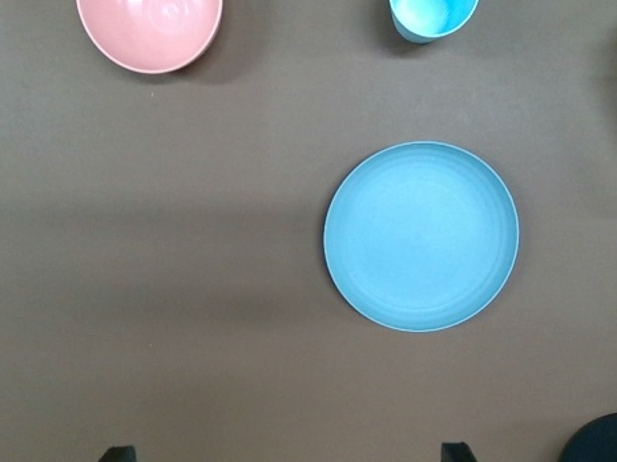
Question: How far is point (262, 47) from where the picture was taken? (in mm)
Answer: 542 mm.

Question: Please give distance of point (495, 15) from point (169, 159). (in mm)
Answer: 367 mm.

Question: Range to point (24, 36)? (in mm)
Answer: 562 mm.

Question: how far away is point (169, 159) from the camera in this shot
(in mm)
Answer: 566 mm.

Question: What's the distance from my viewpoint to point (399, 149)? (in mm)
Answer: 538 mm.

